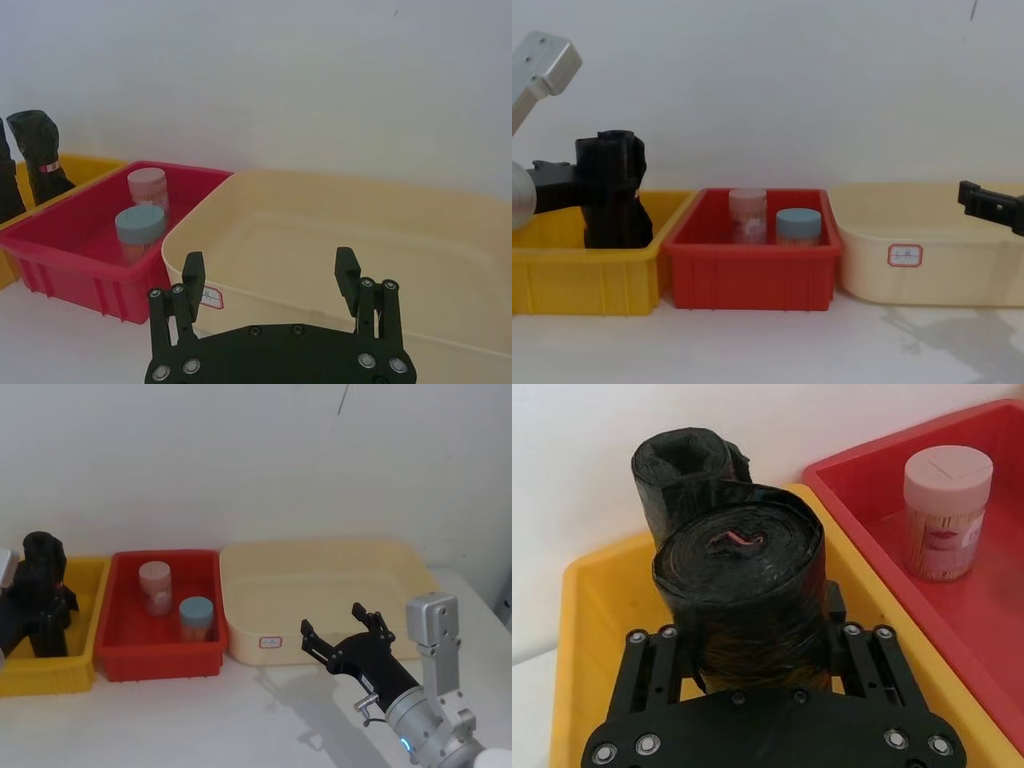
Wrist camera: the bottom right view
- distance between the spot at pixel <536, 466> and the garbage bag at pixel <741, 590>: 18 centimeters
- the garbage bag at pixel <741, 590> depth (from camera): 13 centimeters
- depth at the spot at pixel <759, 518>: 15 centimeters
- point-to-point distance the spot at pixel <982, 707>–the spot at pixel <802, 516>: 11 centimeters
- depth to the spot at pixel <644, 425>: 25 centimeters
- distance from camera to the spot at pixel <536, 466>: 24 centimeters
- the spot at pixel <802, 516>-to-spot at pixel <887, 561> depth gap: 9 centimeters
